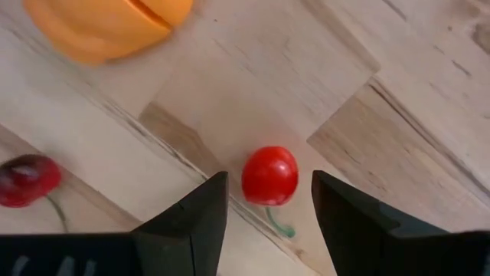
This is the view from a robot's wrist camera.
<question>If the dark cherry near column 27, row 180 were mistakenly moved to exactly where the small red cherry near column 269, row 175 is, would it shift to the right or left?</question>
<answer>right</answer>
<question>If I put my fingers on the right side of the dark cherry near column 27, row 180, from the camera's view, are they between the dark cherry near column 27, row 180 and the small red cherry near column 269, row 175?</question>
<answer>yes</answer>
